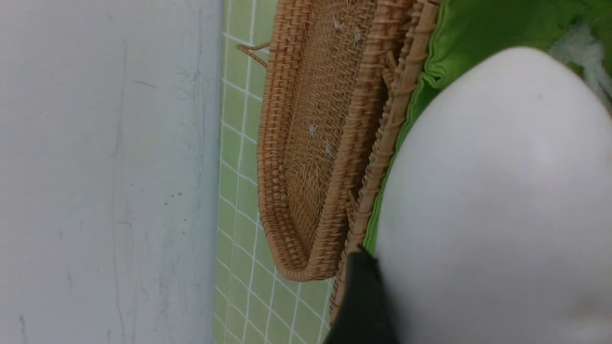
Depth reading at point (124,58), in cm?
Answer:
40.2 cm
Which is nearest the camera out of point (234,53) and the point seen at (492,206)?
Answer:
The point seen at (492,206)
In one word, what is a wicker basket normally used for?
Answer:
Storage
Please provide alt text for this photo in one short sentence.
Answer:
A large, blurry, pale object is seen close to the camera, beside woven wicker baskets on a green tiled surface.
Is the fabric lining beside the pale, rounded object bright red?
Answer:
No, the fabric lining is green.
